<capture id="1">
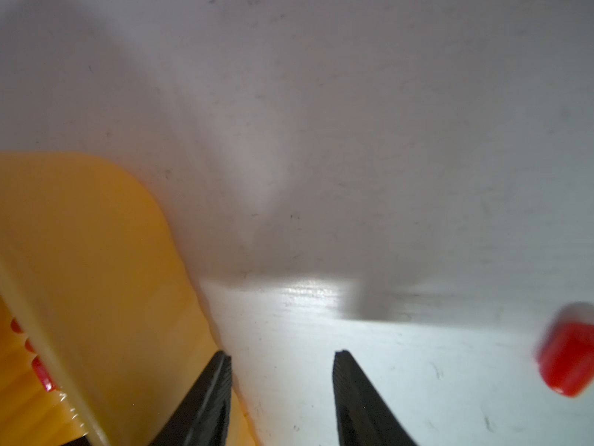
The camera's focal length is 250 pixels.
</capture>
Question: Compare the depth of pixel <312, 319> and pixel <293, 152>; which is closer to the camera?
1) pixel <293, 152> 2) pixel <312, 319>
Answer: 1) pixel <293, 152>

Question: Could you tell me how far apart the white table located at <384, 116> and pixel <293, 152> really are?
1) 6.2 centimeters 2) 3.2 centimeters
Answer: 2) 3.2 centimeters

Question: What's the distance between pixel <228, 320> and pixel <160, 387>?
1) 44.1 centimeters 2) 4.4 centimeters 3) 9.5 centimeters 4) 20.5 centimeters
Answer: 2) 4.4 centimeters

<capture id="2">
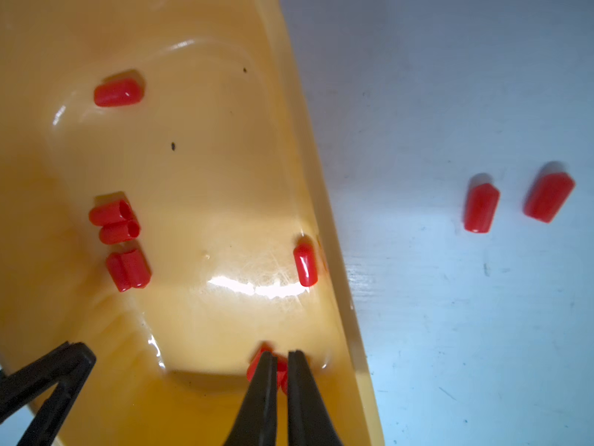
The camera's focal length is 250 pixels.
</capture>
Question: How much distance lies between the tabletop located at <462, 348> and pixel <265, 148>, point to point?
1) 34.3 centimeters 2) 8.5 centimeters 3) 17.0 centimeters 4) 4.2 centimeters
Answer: 3) 17.0 centimeters

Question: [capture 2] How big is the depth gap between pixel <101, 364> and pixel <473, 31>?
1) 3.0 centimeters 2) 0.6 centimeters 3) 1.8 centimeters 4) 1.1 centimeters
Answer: 1) 3.0 centimeters

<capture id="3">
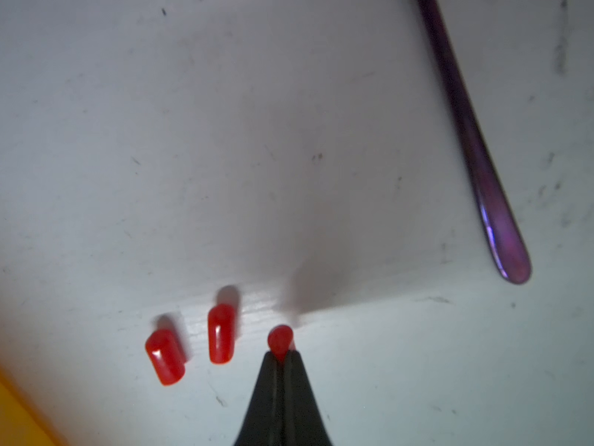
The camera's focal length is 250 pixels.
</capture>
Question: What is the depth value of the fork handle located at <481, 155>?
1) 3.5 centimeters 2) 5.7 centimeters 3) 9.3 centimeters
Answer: 3) 9.3 centimeters

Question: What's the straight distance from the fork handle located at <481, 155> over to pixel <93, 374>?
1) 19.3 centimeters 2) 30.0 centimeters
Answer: 1) 19.3 centimeters

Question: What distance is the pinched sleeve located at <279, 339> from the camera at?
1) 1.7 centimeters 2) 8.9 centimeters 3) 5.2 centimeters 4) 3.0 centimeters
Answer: 2) 8.9 centimeters

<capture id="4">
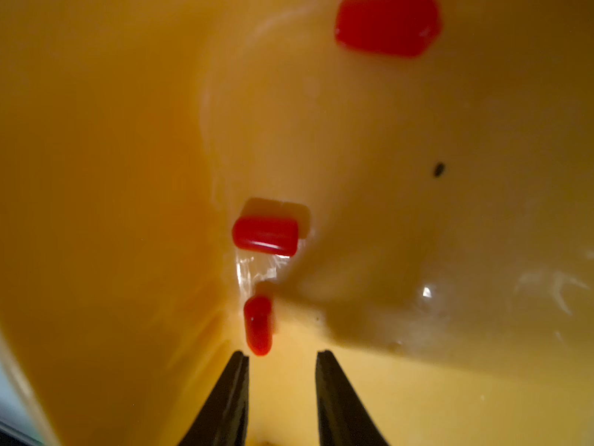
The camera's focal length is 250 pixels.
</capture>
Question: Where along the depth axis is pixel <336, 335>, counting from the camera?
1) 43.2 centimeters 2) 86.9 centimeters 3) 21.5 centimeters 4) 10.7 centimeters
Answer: 4) 10.7 centimeters

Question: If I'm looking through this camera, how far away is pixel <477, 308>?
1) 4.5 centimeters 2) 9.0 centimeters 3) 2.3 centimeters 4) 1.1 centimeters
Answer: 2) 9.0 centimeters

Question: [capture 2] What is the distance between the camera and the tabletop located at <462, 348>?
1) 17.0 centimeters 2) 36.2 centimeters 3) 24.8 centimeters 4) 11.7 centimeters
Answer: 1) 17.0 centimeters

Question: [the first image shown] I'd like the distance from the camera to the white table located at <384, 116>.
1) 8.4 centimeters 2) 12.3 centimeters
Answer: 1) 8.4 centimeters

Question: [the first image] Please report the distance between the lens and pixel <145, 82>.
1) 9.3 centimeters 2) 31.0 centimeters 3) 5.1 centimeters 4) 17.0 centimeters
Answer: 1) 9.3 centimeters

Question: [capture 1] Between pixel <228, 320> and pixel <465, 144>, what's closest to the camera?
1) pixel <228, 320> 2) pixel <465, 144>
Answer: 2) pixel <465, 144>

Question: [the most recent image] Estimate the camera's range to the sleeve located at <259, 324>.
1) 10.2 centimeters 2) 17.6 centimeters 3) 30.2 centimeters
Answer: 1) 10.2 centimeters

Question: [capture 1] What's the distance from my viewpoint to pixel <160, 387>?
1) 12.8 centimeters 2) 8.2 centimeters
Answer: 2) 8.2 centimeters

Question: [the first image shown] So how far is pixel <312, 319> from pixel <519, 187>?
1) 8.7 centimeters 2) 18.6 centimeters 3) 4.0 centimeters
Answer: 1) 8.7 centimeters

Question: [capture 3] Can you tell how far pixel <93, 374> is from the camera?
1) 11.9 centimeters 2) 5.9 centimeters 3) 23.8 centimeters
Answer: 1) 11.9 centimeters

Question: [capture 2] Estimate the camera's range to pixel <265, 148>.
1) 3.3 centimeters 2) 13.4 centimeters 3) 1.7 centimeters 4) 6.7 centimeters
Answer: 2) 13.4 centimeters

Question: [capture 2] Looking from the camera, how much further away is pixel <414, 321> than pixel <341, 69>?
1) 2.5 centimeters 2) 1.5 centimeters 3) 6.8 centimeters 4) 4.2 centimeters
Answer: 4) 4.2 centimeters

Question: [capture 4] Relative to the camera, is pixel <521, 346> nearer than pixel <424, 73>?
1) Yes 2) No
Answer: 2) No

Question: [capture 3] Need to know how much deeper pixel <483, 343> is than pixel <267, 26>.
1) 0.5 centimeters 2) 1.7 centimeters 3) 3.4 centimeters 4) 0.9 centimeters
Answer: 3) 3.4 centimeters

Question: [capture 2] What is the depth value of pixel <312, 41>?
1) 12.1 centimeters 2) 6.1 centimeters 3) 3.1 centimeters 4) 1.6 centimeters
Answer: 1) 12.1 centimeters

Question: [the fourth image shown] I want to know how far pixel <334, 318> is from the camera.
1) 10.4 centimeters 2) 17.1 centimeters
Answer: 1) 10.4 centimeters

